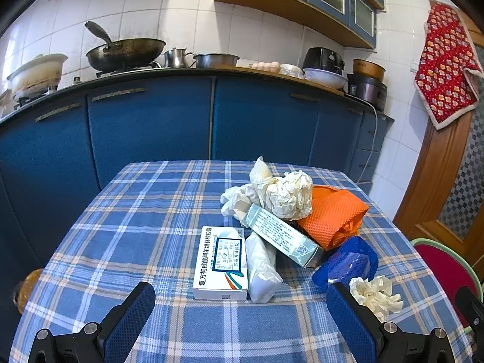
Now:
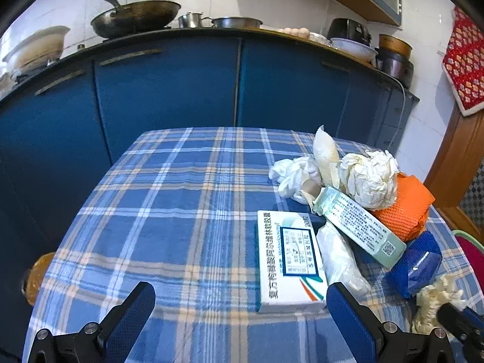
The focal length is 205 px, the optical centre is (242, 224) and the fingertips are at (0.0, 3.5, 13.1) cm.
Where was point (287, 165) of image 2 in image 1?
[232, 191]
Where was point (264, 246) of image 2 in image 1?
[202, 250]
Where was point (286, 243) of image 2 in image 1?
[219, 249]
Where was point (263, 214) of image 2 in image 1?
[206, 228]
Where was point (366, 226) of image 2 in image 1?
[282, 232]
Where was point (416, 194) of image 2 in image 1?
[344, 205]
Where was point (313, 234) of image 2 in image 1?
[243, 242]
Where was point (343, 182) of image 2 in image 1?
[263, 200]
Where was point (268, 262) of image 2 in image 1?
[203, 261]
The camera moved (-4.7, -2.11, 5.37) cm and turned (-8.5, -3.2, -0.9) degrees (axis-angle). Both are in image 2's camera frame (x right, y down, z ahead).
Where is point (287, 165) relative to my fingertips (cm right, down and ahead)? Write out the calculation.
Same point in image 1: (232, 191)
Lens distortion: small
Without the rotation = (232, 191) rotated by (8.5, 3.2, 0.9) degrees = (244, 159)
Disparity in x = 244 − 287 = -43 px
Pixels from centre = 244 − 242 = 2 px
Depth = (focal length × move right − pixels from centre × move ahead) / disparity = (205 × (-4.7) − 2 × 5.37) / (-43) = (-963.5 − 10.74) / (-43) = -974.24 / (-43) = 22.7 cm
Right of the camera ≈ 5.2 cm
Down from the camera ≈ -6.9 cm
Offset = (right, down, depth) − fingertips = (5.2, -6.9, 22.7) − (0.0, 3.5, 13.1) = (5.2, -10.4, 9.6) cm
Would the fingertips close on that exact spot? no
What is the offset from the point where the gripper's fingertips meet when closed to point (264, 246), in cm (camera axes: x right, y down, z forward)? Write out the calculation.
Same point in image 1: (202, 250)
Lens distortion: small
Without the rotation = (202, 250) rotated by (8.5, 3.2, 0.9) degrees = (214, 219)
Disparity in x = 214 − 264 = -50 px
Pixels from centre = 214 − 242 = -28 px
Depth = (focal length × move right − pixels from centre × move ahead) / disparity = (205 × (-4.7) − (-28) × 5.37) / (-50) = (-963.5 − (-150.36)) / (-50) = -813.14 / (-50) = 16.3 cm
Right of the camera = (x − centre x) × depth / focal length = (264 − 242) × 16.3 / 205 = 1.7 cm
Down from the camera = (y − centre y) × depth / focal length = (246 − 224) × 16.3 / 205 = 1.7 cm
Offset = (right, down, depth) − fingertips = (1.7, 1.7, 16.3) − (0.0, 3.5, 13.1) = (1.7, -1.8, 3.2) cm
Would the fingertips close on that exact spot? no
